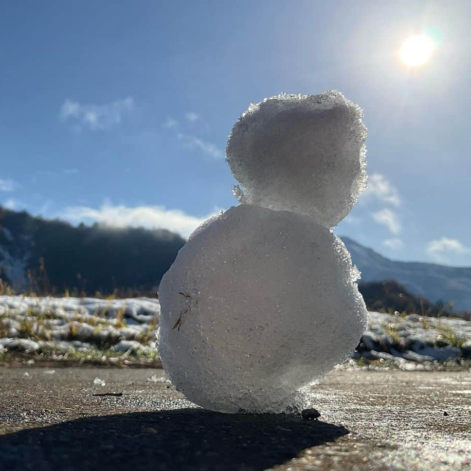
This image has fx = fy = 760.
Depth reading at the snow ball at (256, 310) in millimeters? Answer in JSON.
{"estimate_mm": 323}
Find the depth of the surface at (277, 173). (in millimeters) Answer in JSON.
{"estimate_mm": 368}
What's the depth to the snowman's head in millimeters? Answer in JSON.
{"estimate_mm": 362}
